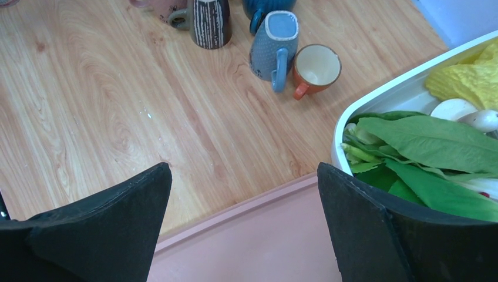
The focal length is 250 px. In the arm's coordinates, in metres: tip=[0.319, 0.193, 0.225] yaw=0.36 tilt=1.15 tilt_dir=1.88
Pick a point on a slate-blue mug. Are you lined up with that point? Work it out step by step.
Slate-blue mug: at (275, 44)
Where the gripper would land if lowered straight down: (226, 192)
Offset right in the picture ≈ 0.054 m
Offset up in the picture ≈ 0.175 m
Picture right, in the arm's axes = (cos(yaw), sin(yaw)) = (cos(0.36), sin(0.36)) = (0.936, 0.352)
Picture up, in the arm's axes = (-sin(yaw), cos(yaw)) = (-0.352, 0.936)
Move = offset right · picture right + offset up · picture up = 0.054 · (0.936, 0.352) + 0.175 · (-0.352, 0.936) = (-0.011, 0.183) m
Target = tip + move = (0.319, 0.193) + (-0.011, 0.183) = (0.308, 0.376) m
Distance to move = √((-0.011)² + 0.183²) = 0.183 m
Lined up (within 0.02 m)? 0.183 ≥ 0.02, so no
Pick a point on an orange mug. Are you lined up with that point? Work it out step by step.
Orange mug: at (316, 66)
Where the gripper would land if lowered straight down: (226, 192)
Offset right in the picture ≈ 0.118 m
Offset up in the picture ≈ 0.165 m
Picture right, in the arm's axes = (cos(yaw), sin(yaw)) = (cos(0.36), sin(0.36)) = (0.936, 0.352)
Picture up, in the arm's axes = (-sin(yaw), cos(yaw)) = (-0.352, 0.936)
Move = offset right · picture right + offset up · picture up = 0.118 · (0.936, 0.352) + 0.165 · (-0.352, 0.936) = (0.052, 0.196) m
Target = tip + move = (0.319, 0.193) + (0.052, 0.196) = (0.371, 0.389) m
Distance to move = √(0.052² + 0.196²) = 0.203 m
Lined up (within 0.02 m)? 0.203 ≥ 0.02, so no
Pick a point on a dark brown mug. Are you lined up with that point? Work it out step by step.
Dark brown mug: at (210, 24)
Where the gripper would land if lowered straight down: (226, 192)
Offset right in the picture ≈ -0.028 m
Offset up in the picture ≈ 0.220 m
Picture right, in the arm's axes = (cos(yaw), sin(yaw)) = (cos(0.36), sin(0.36)) = (0.936, 0.352)
Picture up, in the arm's axes = (-sin(yaw), cos(yaw)) = (-0.352, 0.936)
Move = offset right · picture right + offset up · picture up = -0.028 · (0.936, 0.352) + 0.220 · (-0.352, 0.936) = (-0.104, 0.196) m
Target = tip + move = (0.319, 0.193) + (-0.104, 0.196) = (0.215, 0.389) m
Distance to move = √((-0.104)² + 0.196²) = 0.222 m
Lined up (within 0.02 m)? 0.222 ≥ 0.02, so no
